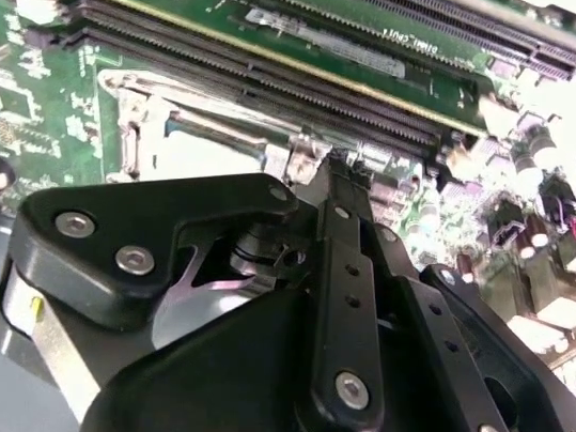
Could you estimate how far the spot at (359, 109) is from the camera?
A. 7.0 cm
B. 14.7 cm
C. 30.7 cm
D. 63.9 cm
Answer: B. 14.7 cm
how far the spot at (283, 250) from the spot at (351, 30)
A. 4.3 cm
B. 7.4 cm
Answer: B. 7.4 cm
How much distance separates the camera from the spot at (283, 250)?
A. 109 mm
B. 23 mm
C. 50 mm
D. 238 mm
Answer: A. 109 mm
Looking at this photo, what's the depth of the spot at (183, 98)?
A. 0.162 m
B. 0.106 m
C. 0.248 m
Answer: A. 0.162 m
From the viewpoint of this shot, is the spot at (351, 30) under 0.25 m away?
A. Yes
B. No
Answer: A. Yes
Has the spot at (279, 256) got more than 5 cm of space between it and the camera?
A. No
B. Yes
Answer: B. Yes
